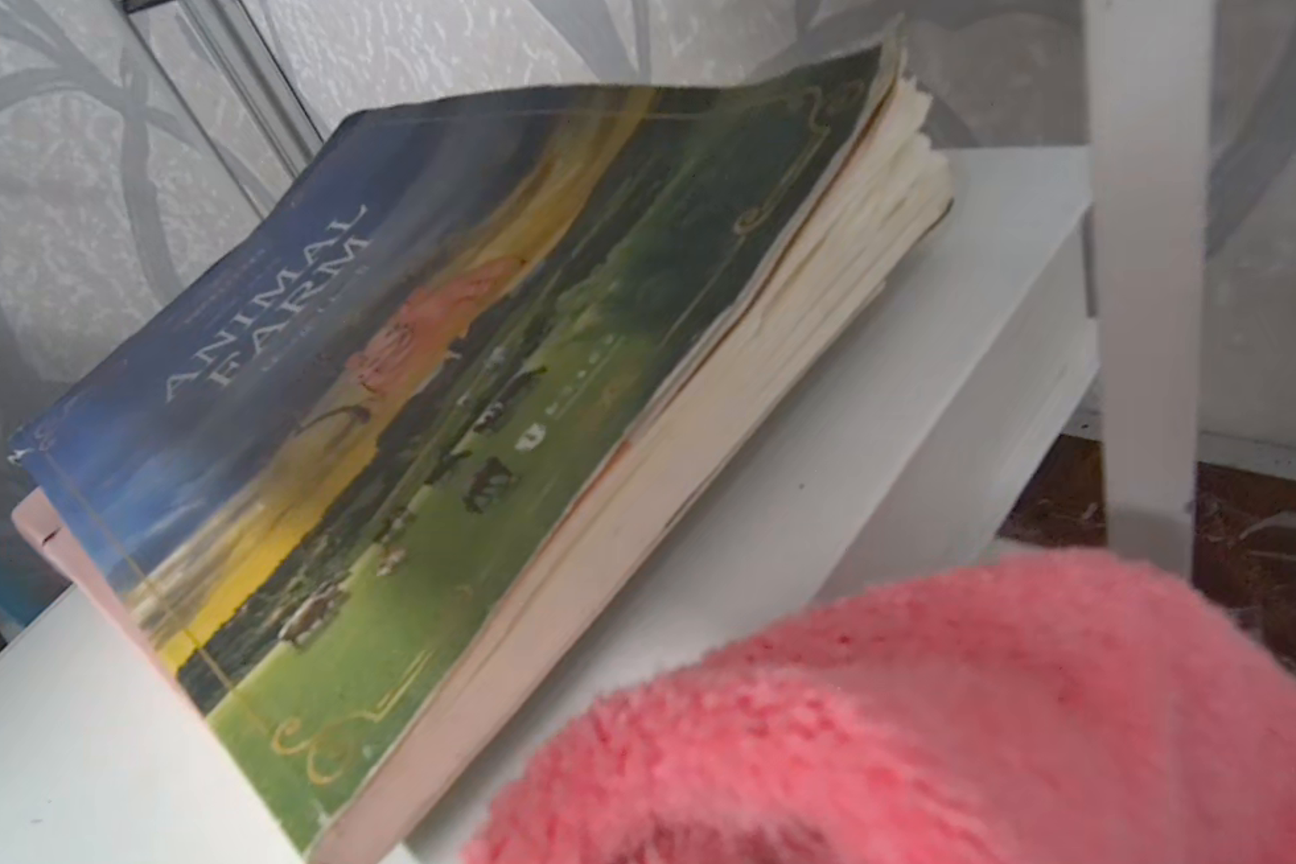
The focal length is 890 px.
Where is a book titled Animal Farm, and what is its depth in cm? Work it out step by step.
Pixel: (377, 464)
Edges: (170, 673), (809, 66)
Span in pixels = sqrt((809 - 170)^2 + (673 - 66)^2) = 881 px
True span ≈ 15.5 cm
Distance = focal length * true span / span in pixels = 890 * 15.5 / 881 = 15.7 cm
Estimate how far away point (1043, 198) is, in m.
0.17
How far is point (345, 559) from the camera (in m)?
0.15
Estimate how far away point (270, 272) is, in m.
0.24
